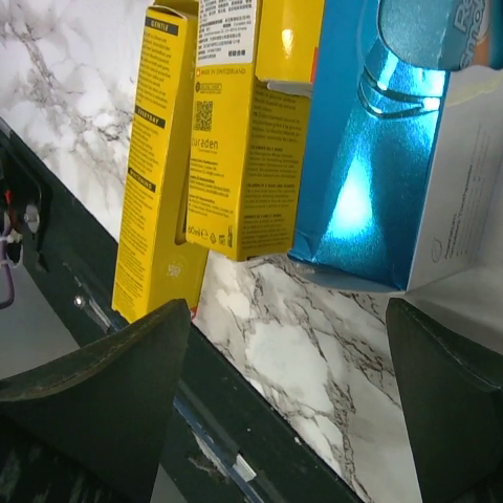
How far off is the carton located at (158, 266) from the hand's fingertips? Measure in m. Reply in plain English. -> The carton located at (158, 266) lies roughly 0.090 m from the fingertips.
